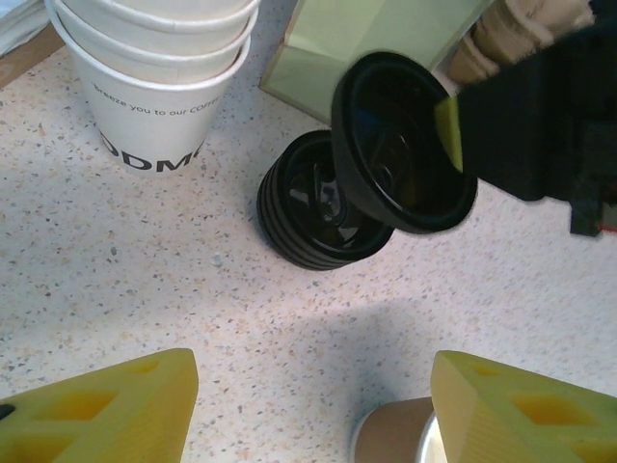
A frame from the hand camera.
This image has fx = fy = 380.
**Say whether the arm needs to shift left or right to align with the round black plastic lid seen at (400,145).**
Right.

**How much more forward travel do the fingers need to be level with the round black plastic lid seen at (400,145) in m? Round it.**
0.14 meters.

